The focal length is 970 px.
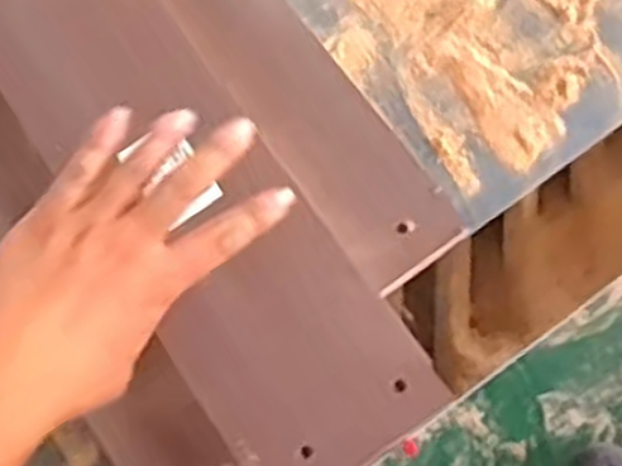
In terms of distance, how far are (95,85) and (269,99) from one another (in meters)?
0.110

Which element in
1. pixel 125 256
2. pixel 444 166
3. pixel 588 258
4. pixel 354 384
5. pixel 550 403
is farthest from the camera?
pixel 550 403

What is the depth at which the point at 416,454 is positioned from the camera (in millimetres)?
1480

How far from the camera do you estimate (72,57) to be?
1.992ft

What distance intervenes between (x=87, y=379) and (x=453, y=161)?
0.278 metres

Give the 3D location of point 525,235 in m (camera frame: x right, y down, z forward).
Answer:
(0.158, 0.002, 0.726)

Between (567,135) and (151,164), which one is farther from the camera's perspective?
(567,135)

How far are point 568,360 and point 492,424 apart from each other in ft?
0.511

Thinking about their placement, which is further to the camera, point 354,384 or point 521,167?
point 521,167

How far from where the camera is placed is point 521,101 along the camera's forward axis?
61.6 cm

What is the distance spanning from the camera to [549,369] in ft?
4.957

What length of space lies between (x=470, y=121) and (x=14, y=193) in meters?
0.290

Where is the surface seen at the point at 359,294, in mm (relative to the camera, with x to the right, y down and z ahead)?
(28, 36, 564)

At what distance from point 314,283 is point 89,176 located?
0.503 feet

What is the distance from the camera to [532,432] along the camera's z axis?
4.896 feet

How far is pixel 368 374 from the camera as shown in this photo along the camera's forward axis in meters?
0.555

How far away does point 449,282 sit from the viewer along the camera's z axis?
74.4cm

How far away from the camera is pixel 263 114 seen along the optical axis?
59.6 cm

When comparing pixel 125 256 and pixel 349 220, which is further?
pixel 349 220

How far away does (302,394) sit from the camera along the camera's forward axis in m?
0.553

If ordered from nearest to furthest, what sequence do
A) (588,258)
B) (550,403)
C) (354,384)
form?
(354,384)
(588,258)
(550,403)

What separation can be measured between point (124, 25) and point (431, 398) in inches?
11.76

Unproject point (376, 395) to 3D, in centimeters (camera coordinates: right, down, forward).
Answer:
(3.6, 9.2, 55.1)
